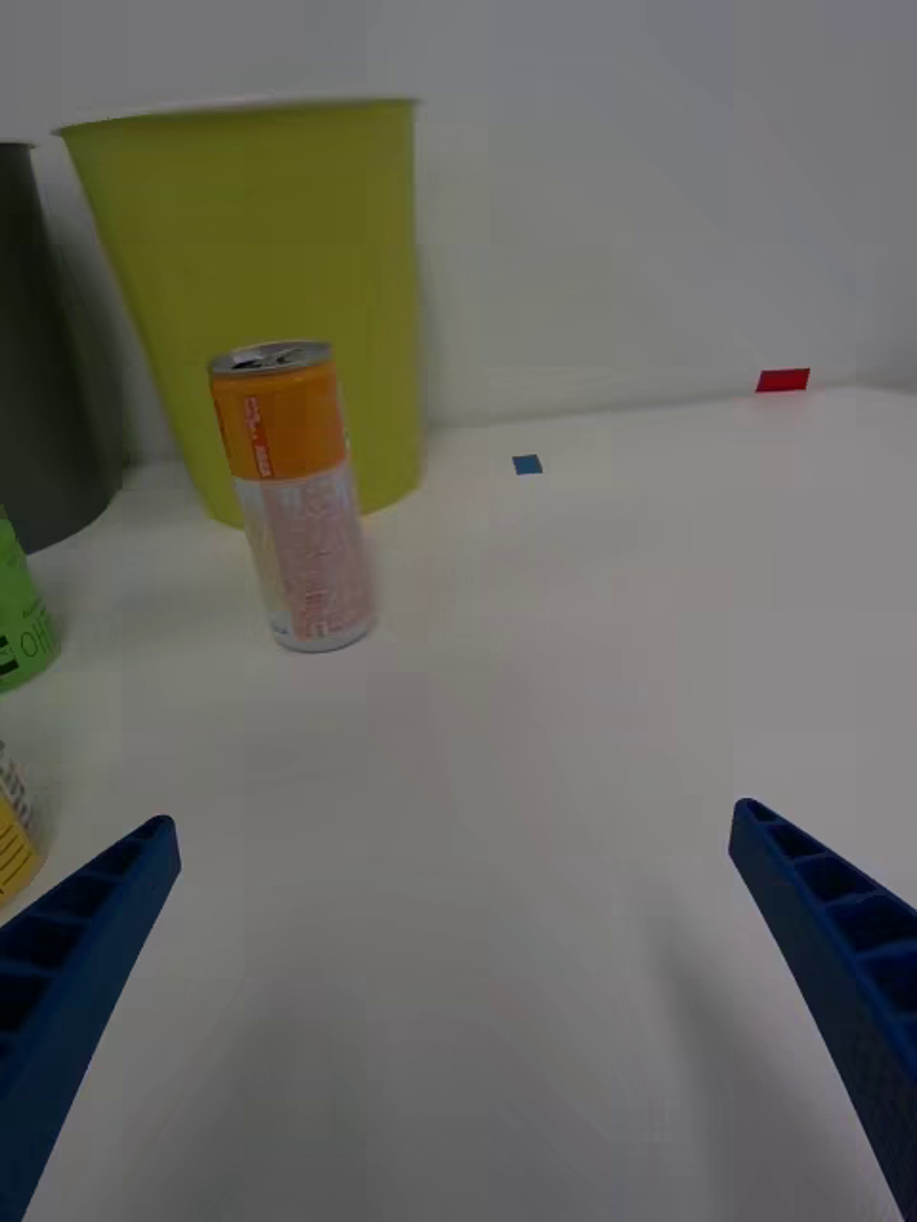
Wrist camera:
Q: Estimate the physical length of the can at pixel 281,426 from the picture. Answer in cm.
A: approx. 13.7 cm
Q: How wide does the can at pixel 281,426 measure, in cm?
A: approx. 4.9 cm
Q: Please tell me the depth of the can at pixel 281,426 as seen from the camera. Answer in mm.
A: approx. 295 mm
